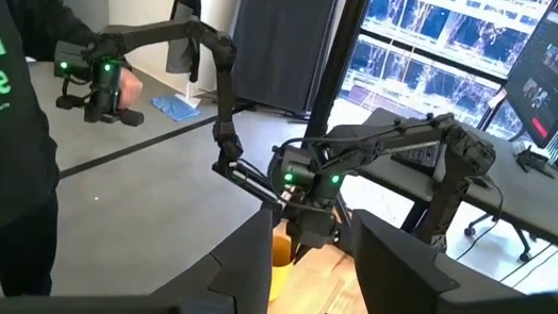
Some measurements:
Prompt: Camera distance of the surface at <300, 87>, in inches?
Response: Roughly 128.2 in from the viewpoint.

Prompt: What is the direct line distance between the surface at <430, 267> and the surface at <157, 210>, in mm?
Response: Close to 2164 mm.

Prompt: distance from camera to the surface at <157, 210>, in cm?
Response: I'd say 207.1 cm.

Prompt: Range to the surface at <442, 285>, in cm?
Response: Roughly 6.0 cm from the viewpoint.

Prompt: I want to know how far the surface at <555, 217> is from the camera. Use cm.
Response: Looks like 103.3 cm.

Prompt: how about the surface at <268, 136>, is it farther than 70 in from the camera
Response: yes

